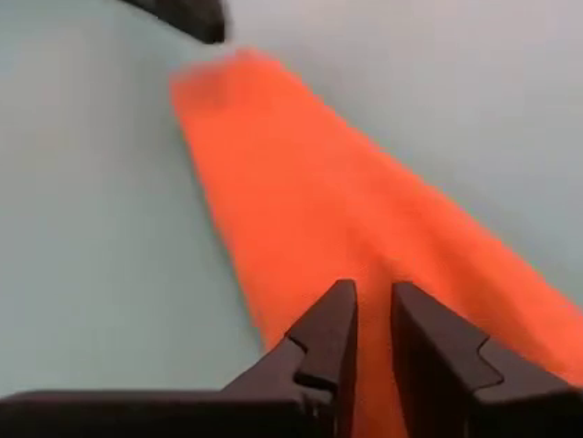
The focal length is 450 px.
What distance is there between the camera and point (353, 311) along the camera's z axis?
0.290 ft

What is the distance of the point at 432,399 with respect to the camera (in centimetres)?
7.2

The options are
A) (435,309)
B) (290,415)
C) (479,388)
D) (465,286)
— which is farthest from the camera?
(465,286)

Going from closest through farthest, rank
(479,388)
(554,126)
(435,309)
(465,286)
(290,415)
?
(290,415)
(479,388)
(435,309)
(465,286)
(554,126)

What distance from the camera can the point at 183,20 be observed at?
0.19m

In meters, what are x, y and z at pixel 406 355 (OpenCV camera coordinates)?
(0.023, 0.027, 0.086)

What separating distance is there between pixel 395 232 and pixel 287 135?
0.201 feet

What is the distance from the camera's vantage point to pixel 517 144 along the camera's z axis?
0.599 ft

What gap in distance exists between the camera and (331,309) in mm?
86

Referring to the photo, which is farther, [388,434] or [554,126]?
[554,126]

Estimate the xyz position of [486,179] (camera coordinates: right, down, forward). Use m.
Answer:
(0.078, -0.016, 0.173)

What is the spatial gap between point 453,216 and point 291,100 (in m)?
0.08

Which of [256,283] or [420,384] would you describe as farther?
[256,283]

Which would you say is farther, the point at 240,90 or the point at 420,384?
the point at 240,90

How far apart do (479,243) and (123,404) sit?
11.3 cm

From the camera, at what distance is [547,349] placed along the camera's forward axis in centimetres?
10.4

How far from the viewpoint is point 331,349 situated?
6.9 cm

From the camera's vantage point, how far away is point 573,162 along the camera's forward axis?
0.17 metres

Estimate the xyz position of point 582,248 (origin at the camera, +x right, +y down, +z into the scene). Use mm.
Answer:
(100, 10, 145)

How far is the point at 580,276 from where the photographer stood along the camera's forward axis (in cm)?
13.6

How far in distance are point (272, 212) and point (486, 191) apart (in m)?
0.09

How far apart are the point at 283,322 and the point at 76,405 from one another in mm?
91

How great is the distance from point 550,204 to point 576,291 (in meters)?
0.04
